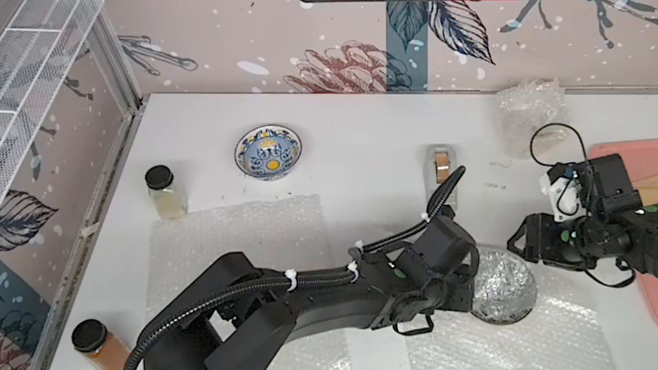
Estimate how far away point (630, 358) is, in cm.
87.8
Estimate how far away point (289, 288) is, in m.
0.529
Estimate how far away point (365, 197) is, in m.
1.051
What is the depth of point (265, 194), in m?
1.072
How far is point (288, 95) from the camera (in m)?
1.265
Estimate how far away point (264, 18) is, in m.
1.126
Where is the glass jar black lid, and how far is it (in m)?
(169, 205), 1.021 m
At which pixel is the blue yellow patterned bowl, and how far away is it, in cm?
(265, 152), 111.9 cm
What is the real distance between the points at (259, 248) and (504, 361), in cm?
43.7
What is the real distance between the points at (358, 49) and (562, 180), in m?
0.534
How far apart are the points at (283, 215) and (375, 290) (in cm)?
44.3
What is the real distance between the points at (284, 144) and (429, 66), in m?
0.344
